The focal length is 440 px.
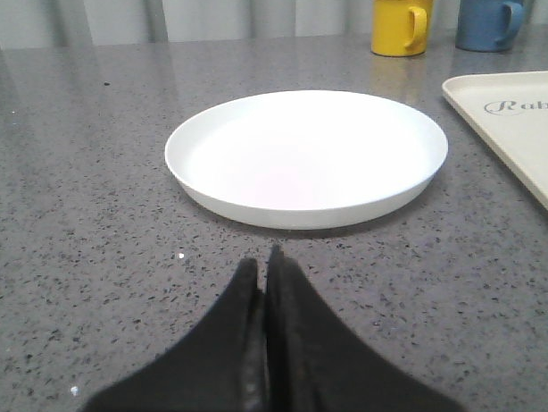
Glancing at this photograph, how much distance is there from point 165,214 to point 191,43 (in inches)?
19.03

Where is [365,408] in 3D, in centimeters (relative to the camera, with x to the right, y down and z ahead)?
(1.2, 2.6, 5.8)

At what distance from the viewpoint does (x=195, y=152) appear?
315 millimetres

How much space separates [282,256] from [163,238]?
5.24 inches

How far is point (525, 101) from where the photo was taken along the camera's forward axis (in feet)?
1.21

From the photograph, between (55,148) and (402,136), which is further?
(55,148)

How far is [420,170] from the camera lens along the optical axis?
0.27 metres

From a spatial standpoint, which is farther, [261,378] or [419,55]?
[419,55]

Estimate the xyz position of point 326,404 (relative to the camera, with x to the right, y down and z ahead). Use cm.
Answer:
(0.7, 2.6, 5.8)

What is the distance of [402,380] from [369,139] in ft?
0.91

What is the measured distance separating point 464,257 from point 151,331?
14.6 cm

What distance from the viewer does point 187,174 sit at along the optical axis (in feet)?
0.94

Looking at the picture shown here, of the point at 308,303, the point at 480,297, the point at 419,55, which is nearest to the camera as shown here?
the point at 308,303

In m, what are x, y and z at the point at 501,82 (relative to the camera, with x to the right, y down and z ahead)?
(0.207, -0.112, 0.400)

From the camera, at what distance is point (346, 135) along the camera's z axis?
0.34 m

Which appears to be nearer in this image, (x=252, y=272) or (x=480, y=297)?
(x=252, y=272)

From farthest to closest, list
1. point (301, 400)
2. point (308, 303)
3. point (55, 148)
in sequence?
1. point (55, 148)
2. point (308, 303)
3. point (301, 400)

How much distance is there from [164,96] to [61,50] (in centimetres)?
31.8

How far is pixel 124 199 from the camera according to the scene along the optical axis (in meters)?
0.28

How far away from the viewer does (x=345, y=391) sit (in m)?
0.06

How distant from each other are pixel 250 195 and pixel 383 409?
21.6 cm

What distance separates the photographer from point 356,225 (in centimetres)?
23.9

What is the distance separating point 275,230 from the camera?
9.43 inches
